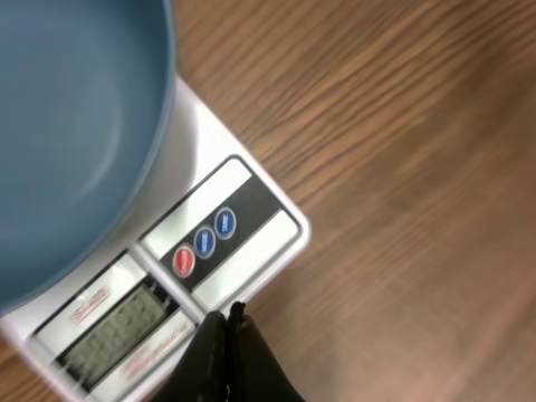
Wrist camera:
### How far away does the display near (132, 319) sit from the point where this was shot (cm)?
I'd say 18.5 cm.

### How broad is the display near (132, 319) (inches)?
Something like 0.8 in.

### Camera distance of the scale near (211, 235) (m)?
It's about 0.188 m away.

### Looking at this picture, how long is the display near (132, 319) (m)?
It's about 0.056 m long.

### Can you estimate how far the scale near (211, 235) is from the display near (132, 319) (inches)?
Estimated: 2.3 in.

